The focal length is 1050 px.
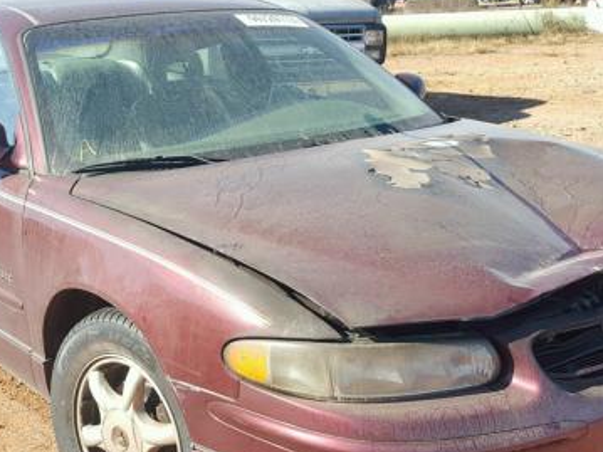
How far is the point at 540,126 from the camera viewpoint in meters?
10.3

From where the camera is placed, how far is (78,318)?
10.8 feet

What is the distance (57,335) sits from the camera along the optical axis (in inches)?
131

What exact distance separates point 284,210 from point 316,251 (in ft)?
0.88

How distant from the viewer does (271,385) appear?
2536 mm

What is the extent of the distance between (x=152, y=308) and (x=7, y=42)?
1470mm

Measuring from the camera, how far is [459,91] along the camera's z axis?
13315 millimetres

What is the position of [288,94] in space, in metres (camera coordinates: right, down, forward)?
(-0.05, -0.49, 3.92)

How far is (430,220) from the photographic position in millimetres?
2905

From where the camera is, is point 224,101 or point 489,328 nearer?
point 489,328

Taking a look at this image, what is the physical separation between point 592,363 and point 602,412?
153 mm

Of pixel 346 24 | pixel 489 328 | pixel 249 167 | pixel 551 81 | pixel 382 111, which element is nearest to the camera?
pixel 489 328

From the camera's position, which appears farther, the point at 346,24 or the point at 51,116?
the point at 346,24

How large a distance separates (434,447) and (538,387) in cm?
30

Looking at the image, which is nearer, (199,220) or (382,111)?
(199,220)

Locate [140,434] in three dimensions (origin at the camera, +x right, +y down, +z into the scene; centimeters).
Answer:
(-45, 59, 298)

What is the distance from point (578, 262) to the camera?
2.69 metres

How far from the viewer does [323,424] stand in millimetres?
2458

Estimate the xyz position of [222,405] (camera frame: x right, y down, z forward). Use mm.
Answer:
(-195, 443, 2613)

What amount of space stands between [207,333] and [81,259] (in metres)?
0.62

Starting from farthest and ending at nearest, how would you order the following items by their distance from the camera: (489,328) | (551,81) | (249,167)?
(551,81) → (249,167) → (489,328)

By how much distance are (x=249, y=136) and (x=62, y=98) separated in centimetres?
65

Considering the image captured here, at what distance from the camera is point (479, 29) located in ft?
63.7
